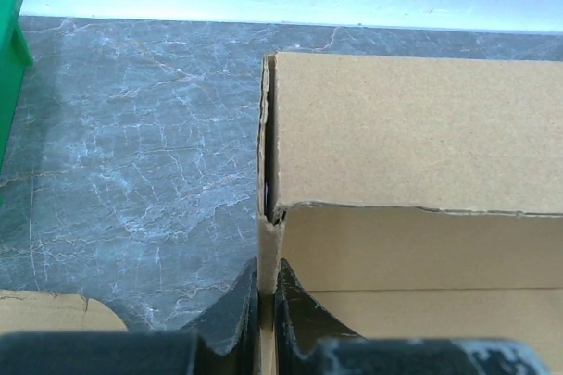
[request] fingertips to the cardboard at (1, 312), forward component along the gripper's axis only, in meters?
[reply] ~0.011 m
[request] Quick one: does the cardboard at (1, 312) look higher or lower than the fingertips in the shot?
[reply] Lower
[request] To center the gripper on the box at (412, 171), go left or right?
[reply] Right
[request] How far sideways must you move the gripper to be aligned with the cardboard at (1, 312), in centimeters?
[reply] Left 15.0 cm
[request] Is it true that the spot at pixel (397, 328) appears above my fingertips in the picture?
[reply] No
